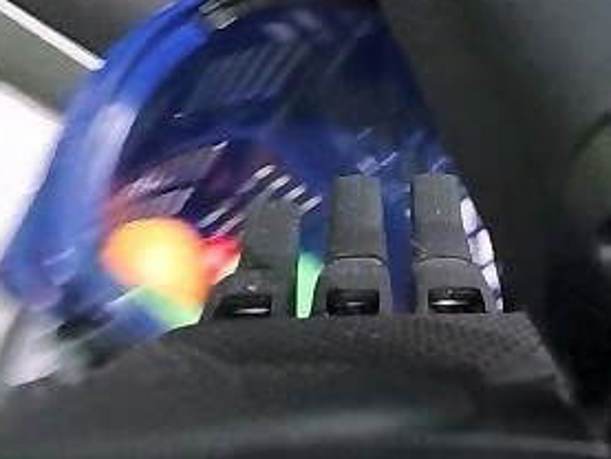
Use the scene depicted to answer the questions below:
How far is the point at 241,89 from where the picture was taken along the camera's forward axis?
1.525ft

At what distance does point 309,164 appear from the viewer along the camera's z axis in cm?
53.3

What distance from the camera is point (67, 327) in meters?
0.27

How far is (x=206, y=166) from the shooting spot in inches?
21.31

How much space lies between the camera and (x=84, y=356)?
0.27 metres

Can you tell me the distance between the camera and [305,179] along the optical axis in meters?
0.54

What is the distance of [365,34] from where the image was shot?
441mm

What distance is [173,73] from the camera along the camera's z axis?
0.35 m
